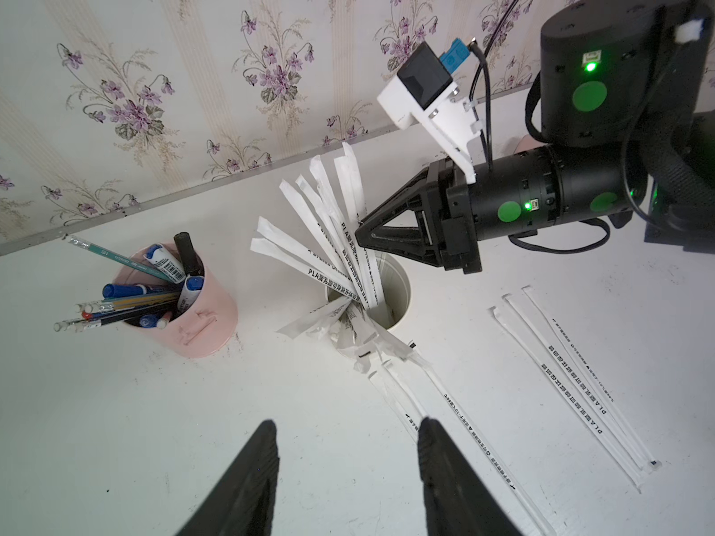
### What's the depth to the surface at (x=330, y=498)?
32.8 centimeters

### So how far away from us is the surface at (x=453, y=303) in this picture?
43.9 centimeters

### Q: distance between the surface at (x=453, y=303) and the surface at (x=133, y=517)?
43.7 centimeters

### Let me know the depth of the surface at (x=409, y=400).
37.6 centimeters

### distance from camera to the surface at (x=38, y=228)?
46.9 centimeters

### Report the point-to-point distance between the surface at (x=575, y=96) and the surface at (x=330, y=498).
39.1 centimeters

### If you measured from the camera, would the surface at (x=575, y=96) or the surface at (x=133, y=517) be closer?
the surface at (x=575, y=96)

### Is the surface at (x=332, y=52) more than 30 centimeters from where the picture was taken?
yes

